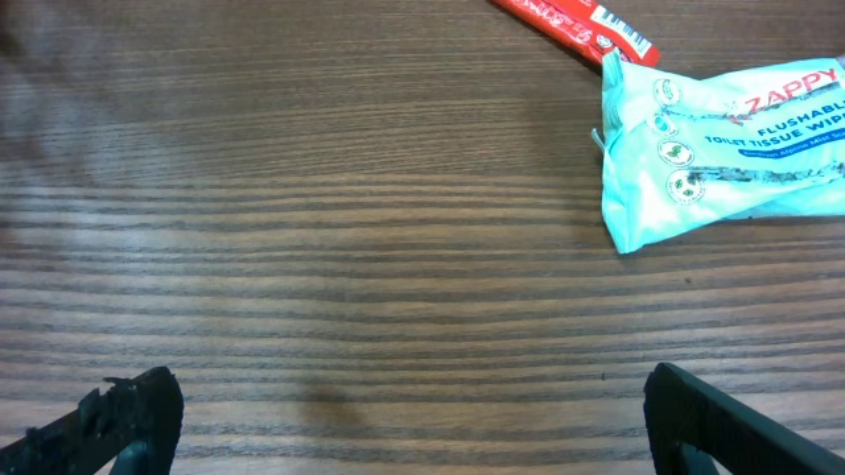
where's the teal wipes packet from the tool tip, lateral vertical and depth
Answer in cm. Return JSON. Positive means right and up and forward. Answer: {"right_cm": 12.5, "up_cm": 3.1, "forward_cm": 10.3}
